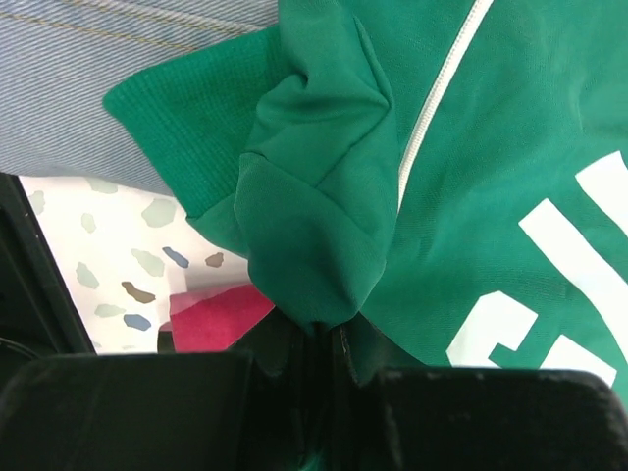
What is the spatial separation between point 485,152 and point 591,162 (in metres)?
0.061

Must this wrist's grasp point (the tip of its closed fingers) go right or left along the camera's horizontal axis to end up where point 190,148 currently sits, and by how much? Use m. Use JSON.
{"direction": "left", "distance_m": 0.041}

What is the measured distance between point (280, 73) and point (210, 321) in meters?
0.122

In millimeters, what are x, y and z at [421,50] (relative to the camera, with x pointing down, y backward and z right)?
(-63, -126, 33)

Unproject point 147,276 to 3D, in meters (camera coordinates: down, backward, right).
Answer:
(0.019, -0.207, -0.094)

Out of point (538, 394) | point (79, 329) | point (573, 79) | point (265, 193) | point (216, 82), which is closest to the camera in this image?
point (538, 394)

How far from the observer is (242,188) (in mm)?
101

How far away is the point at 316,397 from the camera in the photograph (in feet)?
0.321

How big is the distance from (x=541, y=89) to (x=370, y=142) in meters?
0.083

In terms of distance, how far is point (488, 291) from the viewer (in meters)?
0.197

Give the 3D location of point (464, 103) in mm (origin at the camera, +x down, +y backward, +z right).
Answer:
(-52, -144, 54)

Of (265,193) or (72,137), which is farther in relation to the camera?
(72,137)

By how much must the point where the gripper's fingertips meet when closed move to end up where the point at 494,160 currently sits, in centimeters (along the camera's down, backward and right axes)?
(-5.1, -0.8, 7.2)

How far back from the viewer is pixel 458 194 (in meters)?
0.163

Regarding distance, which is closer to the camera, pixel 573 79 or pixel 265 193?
pixel 265 193

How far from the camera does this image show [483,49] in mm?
133

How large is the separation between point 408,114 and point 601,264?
0.502ft

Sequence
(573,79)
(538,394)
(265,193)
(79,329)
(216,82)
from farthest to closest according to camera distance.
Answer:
1. (79,329)
2. (573,79)
3. (216,82)
4. (265,193)
5. (538,394)

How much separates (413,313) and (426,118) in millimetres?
94

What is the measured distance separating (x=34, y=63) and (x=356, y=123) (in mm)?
104

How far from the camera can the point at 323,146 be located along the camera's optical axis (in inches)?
4.24

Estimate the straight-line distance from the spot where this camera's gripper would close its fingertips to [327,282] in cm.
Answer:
4.7

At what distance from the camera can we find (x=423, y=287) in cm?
18.5

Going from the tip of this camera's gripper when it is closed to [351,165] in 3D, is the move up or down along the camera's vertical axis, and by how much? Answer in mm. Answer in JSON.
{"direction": "up", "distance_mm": 39}

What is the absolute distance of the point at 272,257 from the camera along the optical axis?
10.0cm

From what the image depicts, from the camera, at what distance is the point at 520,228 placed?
18.8 centimetres

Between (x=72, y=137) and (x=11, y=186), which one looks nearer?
(x=72, y=137)
